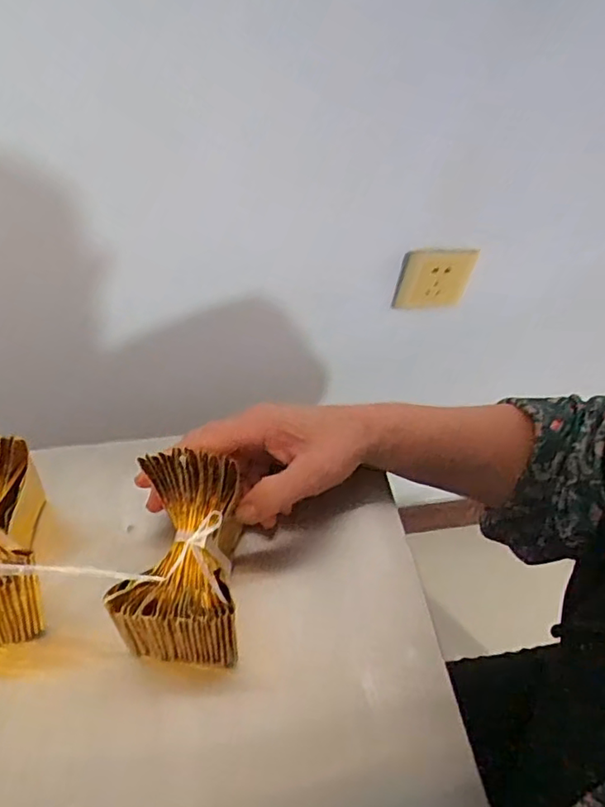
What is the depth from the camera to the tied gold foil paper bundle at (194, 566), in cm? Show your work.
Edge pixels: (173, 448), (172, 663)
Actual size parallel to the image plane ≈ 12.1 cm
Apparent size = √((173 − 172)² + (663 − 448)²) = 215 px
Focal length ≈ 590 px
Depth = focal length × actual size ÷ apparent size = 590 × 12.1 ÷ 215 = 33.2 cm
